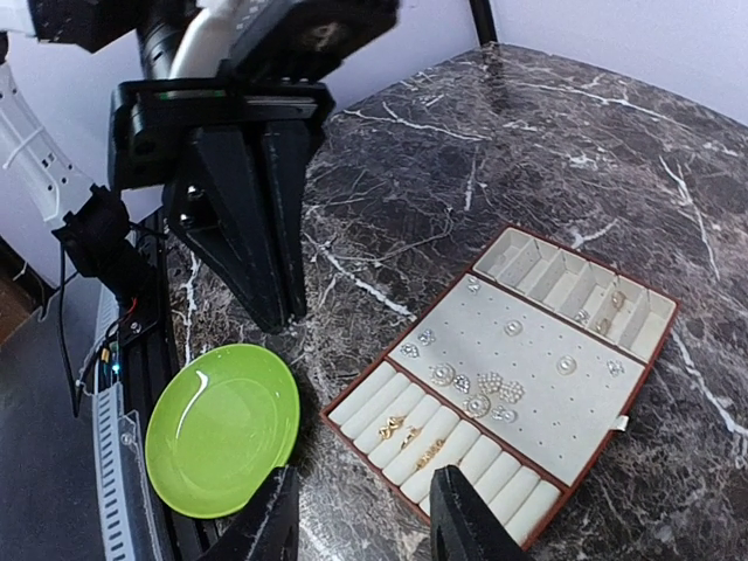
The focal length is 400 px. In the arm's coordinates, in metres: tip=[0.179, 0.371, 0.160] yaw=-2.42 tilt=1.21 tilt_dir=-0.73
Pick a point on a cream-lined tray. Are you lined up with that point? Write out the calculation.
Cream-lined tray: pixel (510, 385)
Spot straight below the gripper: (443, 538)
Gap right in the picture ≈ 0.051 m
Gap up in the picture ≈ 0.081 m
Picture right, in the arm's axes = (cos(yaw), sin(yaw)) = (cos(-2.42), sin(-2.42)) = (-0.751, -0.661)
Picture up, in the arm's axes = (-sin(yaw), cos(yaw)) = (0.661, -0.751)
Move = gap right × picture right + gap up × picture up = 0.051 × (-0.751, -0.661) + 0.081 × (0.661, -0.751) = (0.015, -0.095) m
New position = tip + move = (0.179, 0.371) + (0.015, -0.095) = (0.194, 0.276) m
Length of the move = √(0.015² + (-0.095)²) = 0.096 m
Lined up (within 0.02 m)? 0.096 ≥ 0.02, so no
